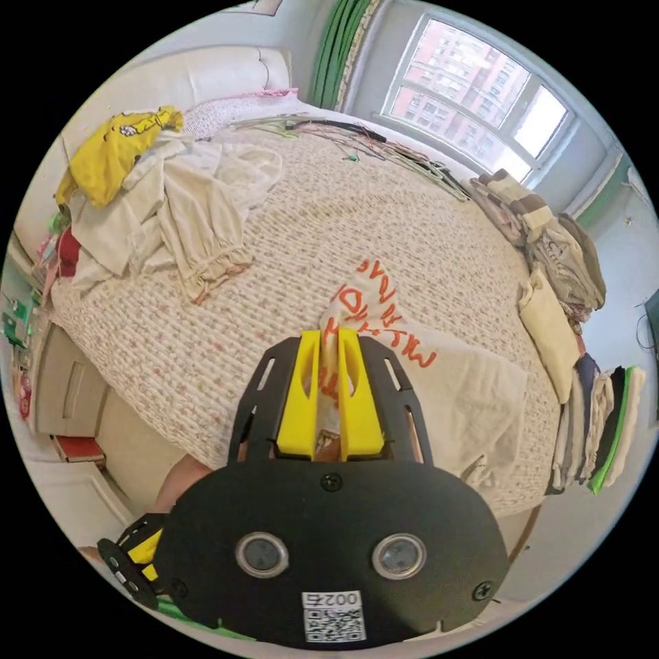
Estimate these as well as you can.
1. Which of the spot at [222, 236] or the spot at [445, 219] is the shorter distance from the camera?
the spot at [222, 236]
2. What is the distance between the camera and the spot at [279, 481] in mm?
44 millimetres
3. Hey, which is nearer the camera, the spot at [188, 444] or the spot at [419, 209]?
the spot at [188, 444]
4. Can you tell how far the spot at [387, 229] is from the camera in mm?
409 millimetres
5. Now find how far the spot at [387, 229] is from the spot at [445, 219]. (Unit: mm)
286 millimetres
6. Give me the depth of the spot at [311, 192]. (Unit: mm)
413 millimetres
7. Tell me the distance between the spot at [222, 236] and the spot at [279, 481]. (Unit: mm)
362 millimetres
